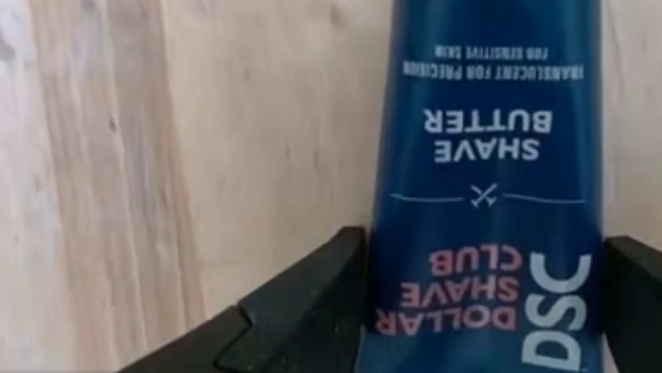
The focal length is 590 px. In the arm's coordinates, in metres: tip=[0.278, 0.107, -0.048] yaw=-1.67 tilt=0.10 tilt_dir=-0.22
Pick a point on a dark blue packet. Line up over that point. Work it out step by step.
Dark blue packet: at (485, 220)
Going straight down, the gripper lands at: (478, 254)
Gap right in the picture ≈ -0.001 m
Gap up in the picture ≈ 0.013 m
Picture right, in the arm's axes = (cos(yaw), sin(yaw)) = (cos(-1.67), sin(-1.67)) = (-0.099, -0.995)
Picture up, in the arm's axes = (-sin(yaw), cos(yaw)) = (0.995, -0.099)
Move = gap right × picture right + gap up × picture up = -0.001 × (-0.099, -0.995) + 0.013 × (0.995, -0.099) = (0.013, 0.000) m
New position = tip + move = (0.278, 0.107) + (0.013, 0.000) = (0.291, 0.107) m
Distance to move = √(0.013² + 0.000²) = 0.013 m
Lined up before moving (within 0.02 m)? 0.013 < 0.02, so yes
